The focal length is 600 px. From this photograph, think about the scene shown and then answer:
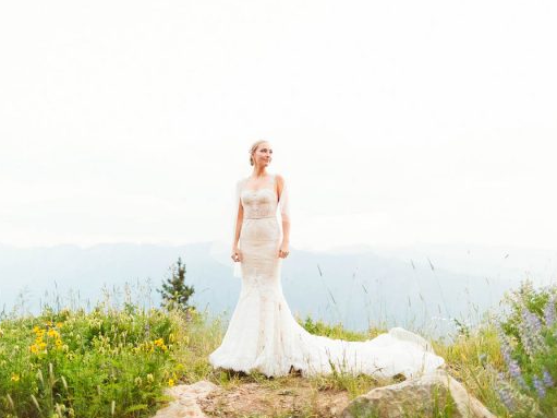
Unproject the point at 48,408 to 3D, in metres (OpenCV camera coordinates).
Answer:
(-2.37, 2.05, 6.11)

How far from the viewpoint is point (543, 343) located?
4.81 metres

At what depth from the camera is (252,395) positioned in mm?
7100

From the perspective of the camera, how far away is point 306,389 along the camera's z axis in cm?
720

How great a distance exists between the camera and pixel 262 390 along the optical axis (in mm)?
7379

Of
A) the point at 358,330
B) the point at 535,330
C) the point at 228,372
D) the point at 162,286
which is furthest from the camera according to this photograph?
the point at 162,286

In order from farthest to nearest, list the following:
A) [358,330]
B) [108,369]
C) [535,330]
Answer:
[358,330]
[108,369]
[535,330]

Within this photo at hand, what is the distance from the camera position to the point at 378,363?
7827mm

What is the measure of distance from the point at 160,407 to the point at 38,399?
127 cm

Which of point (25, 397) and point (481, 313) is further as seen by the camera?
point (481, 313)

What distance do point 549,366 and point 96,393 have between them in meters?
4.28

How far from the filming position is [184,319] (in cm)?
1224

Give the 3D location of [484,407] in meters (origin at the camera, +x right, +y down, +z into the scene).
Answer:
(1.81, 1.74, 5.28)

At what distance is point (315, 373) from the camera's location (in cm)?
763

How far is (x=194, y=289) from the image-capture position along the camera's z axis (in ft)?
70.0

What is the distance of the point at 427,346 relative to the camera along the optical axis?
894 centimetres

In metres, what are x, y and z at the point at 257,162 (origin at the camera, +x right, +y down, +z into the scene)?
(-0.31, -0.69, 8.81)

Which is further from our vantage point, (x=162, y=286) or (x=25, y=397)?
(x=162, y=286)

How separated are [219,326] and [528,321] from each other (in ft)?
23.7

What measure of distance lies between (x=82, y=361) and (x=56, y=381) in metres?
0.55

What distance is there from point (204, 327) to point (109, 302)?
1840 mm

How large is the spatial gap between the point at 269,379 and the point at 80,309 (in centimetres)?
481

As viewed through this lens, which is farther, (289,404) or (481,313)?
(481,313)
